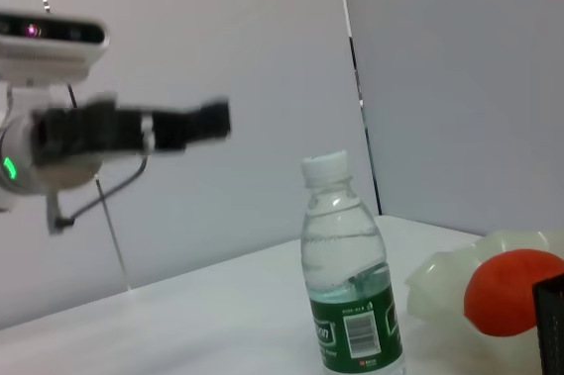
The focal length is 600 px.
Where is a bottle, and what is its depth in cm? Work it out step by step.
Position in the image: (344, 253)
Opposite edges: (307, 288), (388, 272)
Size in pixels = √((388 − 307)² + (288 − 272)²) = 83 px
Actual size ≈ 5.6 cm
Depth = focal length × actual size ÷ size in pixels = 600 × 5.6 ÷ 83 = 40.5 cm
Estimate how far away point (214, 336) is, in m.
0.610
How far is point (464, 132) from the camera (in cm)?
73.2
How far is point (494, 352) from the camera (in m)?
0.397
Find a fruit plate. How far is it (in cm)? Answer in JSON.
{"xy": [510, 358], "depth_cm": 39.3}
